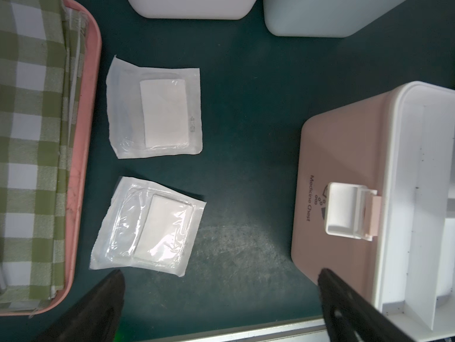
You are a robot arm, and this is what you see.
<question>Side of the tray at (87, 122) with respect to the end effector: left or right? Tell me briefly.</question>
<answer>To line up with the tray at (87, 122), the gripper must shift left.</answer>
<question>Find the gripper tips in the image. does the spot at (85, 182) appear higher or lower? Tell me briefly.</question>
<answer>In the image, the spot at (85, 182) appears higher than the gripper tips.</answer>
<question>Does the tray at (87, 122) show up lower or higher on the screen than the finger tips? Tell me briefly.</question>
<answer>The tray at (87, 122) is higher in the frame.</answer>
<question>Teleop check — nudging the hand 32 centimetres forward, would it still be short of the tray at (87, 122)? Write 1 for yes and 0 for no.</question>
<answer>0</answer>
